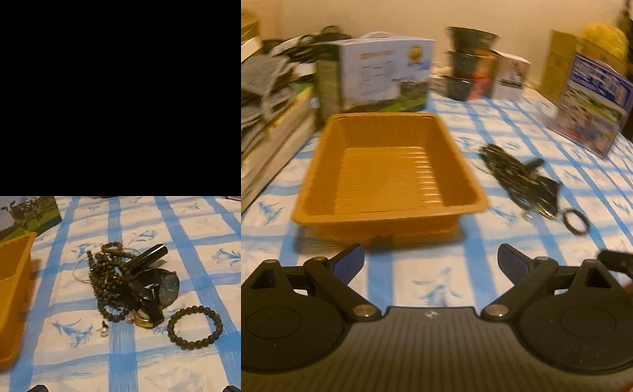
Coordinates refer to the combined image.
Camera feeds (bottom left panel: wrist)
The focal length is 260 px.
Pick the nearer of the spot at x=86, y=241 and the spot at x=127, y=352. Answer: the spot at x=127, y=352
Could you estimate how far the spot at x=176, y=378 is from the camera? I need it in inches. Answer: 9.5 inches
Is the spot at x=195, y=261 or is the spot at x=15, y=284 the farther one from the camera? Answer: the spot at x=195, y=261
